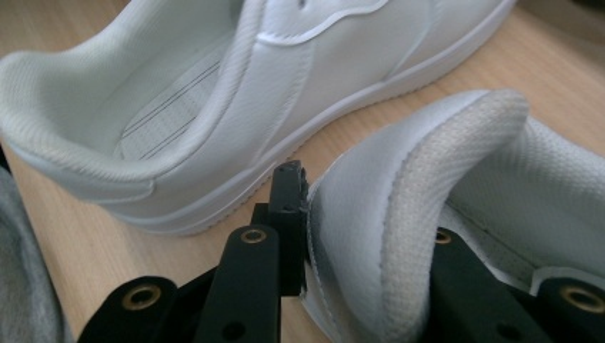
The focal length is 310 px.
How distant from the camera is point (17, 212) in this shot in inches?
7.82

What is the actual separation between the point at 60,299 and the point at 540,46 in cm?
32.2

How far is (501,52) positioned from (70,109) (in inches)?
9.36

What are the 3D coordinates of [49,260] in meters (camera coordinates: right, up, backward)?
(-0.150, -0.053, -0.182)

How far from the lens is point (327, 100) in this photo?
0.146 metres

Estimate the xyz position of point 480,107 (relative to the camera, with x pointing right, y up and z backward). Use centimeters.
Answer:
(3.9, 1.4, -6.8)

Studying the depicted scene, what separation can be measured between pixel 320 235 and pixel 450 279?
0.120 ft

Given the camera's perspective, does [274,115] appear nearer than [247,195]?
Yes

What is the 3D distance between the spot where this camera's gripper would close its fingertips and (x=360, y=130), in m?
0.084

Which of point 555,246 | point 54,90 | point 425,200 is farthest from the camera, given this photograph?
point 54,90

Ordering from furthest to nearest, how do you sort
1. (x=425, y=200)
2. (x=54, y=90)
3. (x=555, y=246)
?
1. (x=54, y=90)
2. (x=555, y=246)
3. (x=425, y=200)

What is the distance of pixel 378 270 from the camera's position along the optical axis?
63 mm

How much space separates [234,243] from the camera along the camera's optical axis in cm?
7.2

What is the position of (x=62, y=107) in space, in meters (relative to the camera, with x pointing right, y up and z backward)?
(-0.099, 0.026, -0.127)

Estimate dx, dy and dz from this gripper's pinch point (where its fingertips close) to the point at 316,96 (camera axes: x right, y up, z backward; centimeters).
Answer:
(-0.3, 3.9, -2.3)

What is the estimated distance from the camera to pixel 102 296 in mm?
173

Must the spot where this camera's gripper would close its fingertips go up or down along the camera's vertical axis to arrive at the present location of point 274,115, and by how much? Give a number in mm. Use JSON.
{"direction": "up", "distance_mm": 29}

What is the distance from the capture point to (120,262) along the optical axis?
0.178m

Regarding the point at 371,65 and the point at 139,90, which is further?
the point at 139,90

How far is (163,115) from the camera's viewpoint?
0.602ft

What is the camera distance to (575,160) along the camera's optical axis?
7.3 cm

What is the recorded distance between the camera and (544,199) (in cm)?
8.4

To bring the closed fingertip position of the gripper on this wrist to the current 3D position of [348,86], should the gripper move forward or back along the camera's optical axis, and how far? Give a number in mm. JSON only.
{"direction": "forward", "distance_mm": 36}

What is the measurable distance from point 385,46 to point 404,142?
86 mm

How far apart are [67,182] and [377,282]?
0.104 metres

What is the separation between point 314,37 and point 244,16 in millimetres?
26

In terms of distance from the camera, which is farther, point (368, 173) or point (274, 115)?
point (274, 115)
